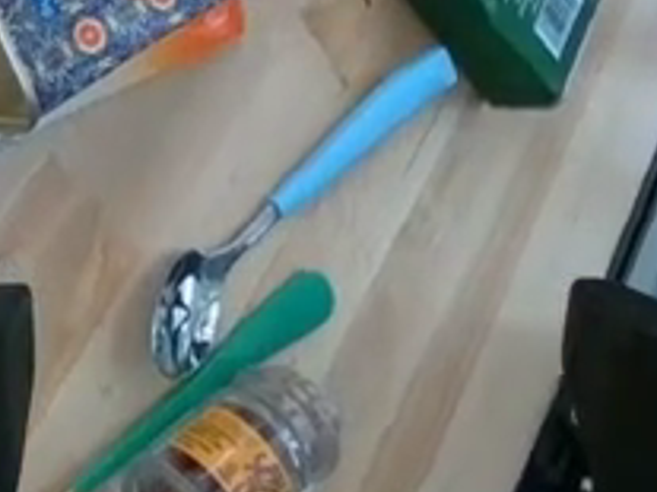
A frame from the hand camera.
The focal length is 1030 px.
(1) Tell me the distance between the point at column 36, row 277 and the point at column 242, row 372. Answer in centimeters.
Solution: About 7.6 centimeters
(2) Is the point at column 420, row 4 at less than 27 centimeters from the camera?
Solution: Nope
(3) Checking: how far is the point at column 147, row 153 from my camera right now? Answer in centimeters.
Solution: About 28.5 centimeters
